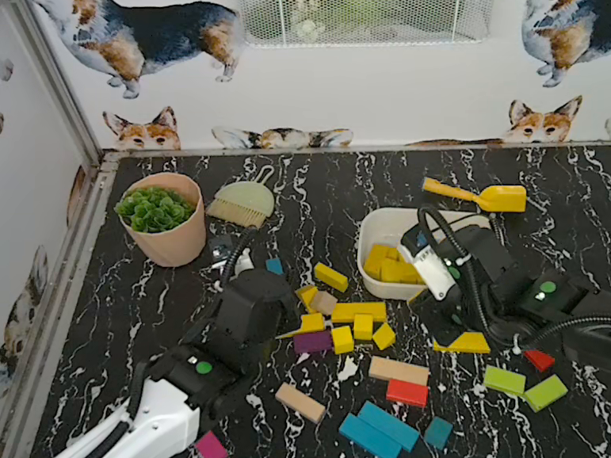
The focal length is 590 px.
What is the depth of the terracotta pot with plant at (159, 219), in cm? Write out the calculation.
True span ≈ 16.1 cm
Opposite edges: (159, 173), (159, 265)
Apparent span = 265 − 173 = 92 px
Depth = focal length × true span ÷ apparent span = 590 × 16.1 ÷ 92 = 103.2 cm
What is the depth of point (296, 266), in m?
1.057
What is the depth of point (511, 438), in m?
0.863
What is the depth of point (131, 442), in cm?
50.5
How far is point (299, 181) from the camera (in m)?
1.188
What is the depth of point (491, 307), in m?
0.626
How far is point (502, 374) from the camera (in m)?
0.928
